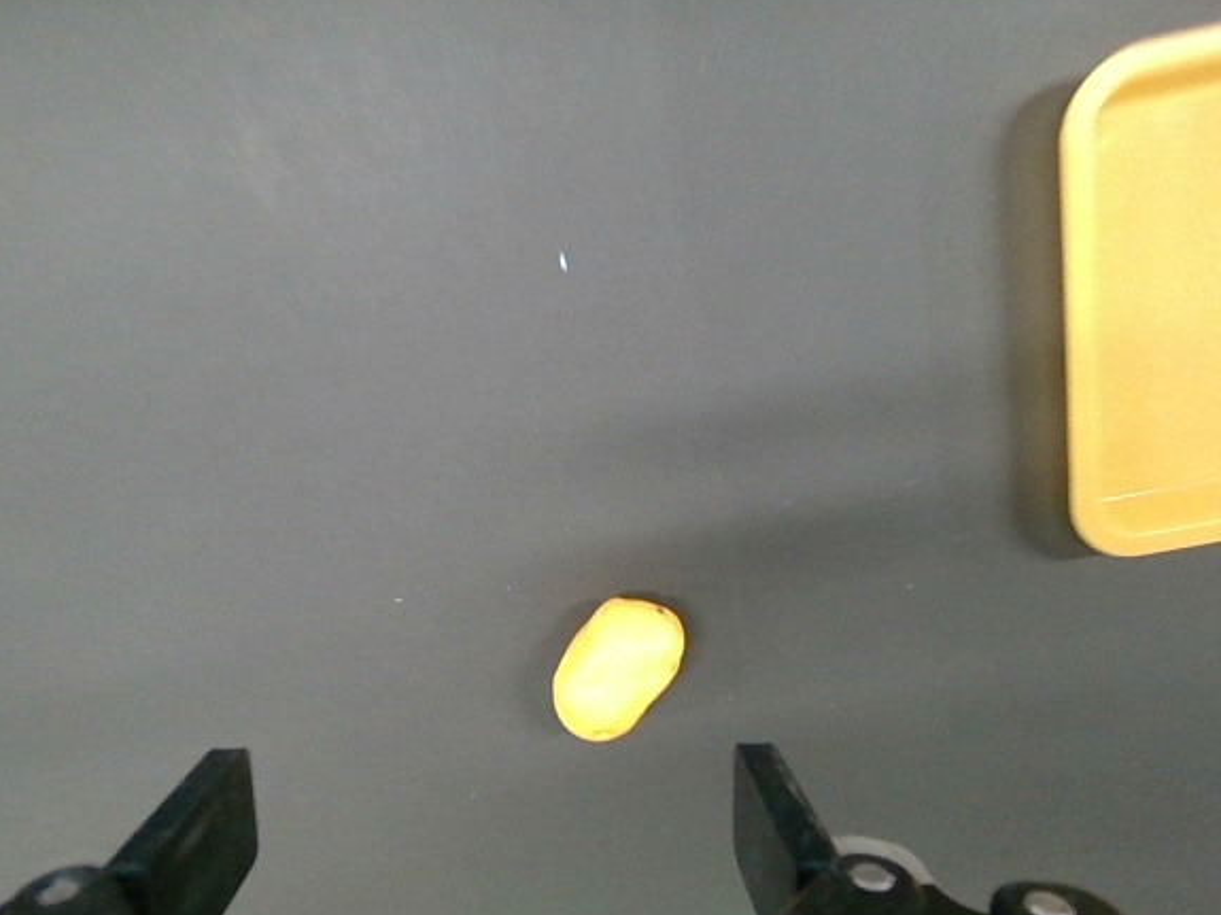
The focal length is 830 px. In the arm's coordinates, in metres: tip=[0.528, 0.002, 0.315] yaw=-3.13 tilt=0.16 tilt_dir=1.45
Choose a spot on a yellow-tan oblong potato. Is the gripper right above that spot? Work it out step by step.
Yellow-tan oblong potato: pixel (623, 659)
Going straight down, the gripper lands at: (541, 461)
Error right in the image ≈ 0.045 m
Error up in the image ≈ -0.108 m
Image right, in the arm's axes = (cos(yaw), sin(yaw)) = (cos(-3.13), sin(-3.13)) = (-1.000, -0.012)
Image up, in the arm's axes = (-sin(yaw), cos(yaw)) = (0.012, -1.000)
Move = error right × image right + error up × image up = 0.045 × (-1.000, -0.012) + (-0.108) × (0.012, -1.000) = (-0.046, 0.107) m
Target = tip + move = (0.528, 0.002) + (-0.046, 0.107) = (0.482, 0.109) m
Distance to move = √((-0.046)² + 0.107²) = 0.116 m
Lined up (within 0.02 m)? 0.116 ≥ 0.02, so no
